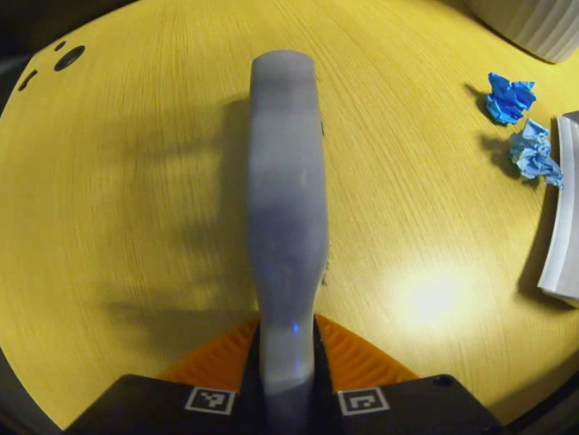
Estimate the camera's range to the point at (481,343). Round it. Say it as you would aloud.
fourteen centimetres
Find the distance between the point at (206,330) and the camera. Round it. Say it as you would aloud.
sixteen centimetres
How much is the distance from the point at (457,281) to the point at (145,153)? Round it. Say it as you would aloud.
twenty-five centimetres
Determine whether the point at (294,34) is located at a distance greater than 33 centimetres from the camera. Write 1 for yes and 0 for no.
0
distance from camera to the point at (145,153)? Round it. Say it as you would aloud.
nineteen centimetres
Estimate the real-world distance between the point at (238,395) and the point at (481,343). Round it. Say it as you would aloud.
seventeen centimetres
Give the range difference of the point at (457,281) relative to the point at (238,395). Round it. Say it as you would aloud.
eight centimetres
